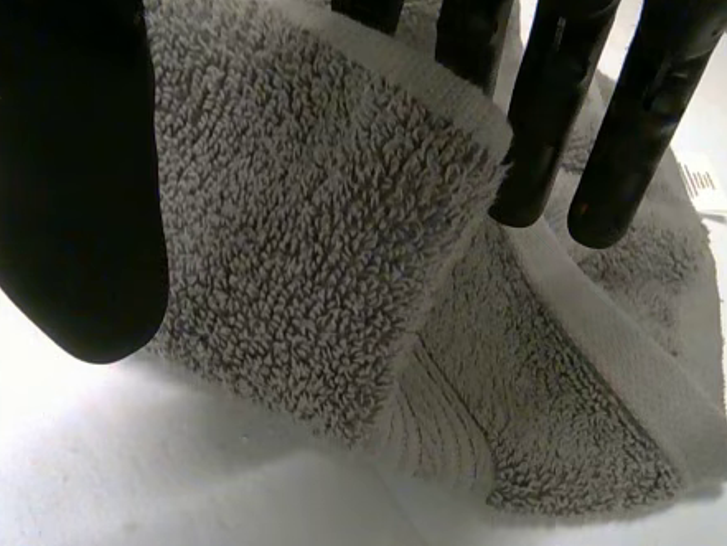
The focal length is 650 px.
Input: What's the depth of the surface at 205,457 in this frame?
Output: Approximately 14.8 centimetres.
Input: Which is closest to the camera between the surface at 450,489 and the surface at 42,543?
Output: The surface at 42,543.
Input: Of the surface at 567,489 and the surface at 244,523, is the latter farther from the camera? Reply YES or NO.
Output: NO.
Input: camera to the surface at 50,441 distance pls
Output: Approximately 14.0 centimetres.
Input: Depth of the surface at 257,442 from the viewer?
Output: Approximately 15.5 centimetres.
